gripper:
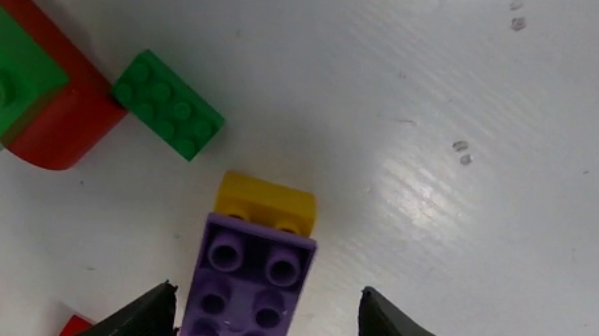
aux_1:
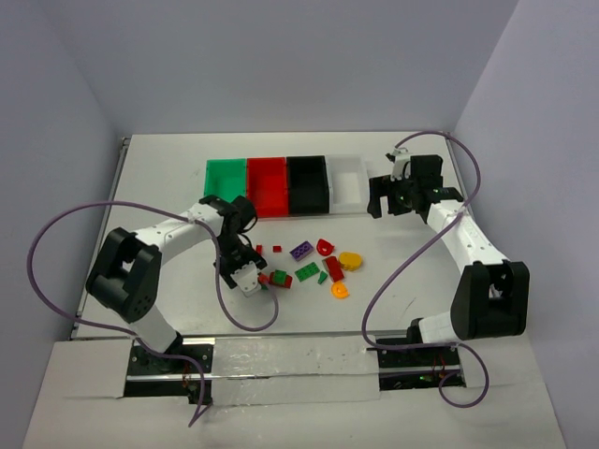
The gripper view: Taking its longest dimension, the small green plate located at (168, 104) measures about 31 mm.
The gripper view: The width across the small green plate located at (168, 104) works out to 17 mm.
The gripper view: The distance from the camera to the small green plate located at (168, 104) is 155 mm.
